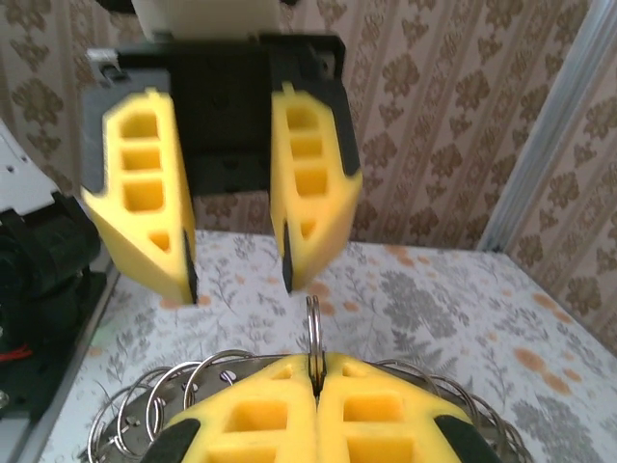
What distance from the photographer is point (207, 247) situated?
1.961 feet

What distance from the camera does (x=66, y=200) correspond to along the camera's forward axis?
0.350 m

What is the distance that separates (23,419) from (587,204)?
0.835 meters

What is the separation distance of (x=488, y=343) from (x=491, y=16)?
1.721 ft

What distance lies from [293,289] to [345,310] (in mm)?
429

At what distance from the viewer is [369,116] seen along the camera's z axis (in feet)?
2.196

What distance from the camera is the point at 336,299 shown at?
21.45 inches

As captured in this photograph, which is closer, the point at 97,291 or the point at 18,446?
the point at 18,446

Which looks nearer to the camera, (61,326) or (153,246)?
(153,246)

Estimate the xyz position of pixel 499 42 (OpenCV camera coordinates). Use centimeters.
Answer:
(32.5, -32.4, 64.2)

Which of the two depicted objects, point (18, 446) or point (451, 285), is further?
point (451, 285)

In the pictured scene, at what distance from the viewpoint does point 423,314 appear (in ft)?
1.808

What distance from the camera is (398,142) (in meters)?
0.703

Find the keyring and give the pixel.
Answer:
(313,330)

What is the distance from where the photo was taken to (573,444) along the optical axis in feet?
1.320

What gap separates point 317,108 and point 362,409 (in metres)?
0.095

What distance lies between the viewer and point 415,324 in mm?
527

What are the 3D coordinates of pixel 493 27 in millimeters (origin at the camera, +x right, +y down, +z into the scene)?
(306, -343, 627)
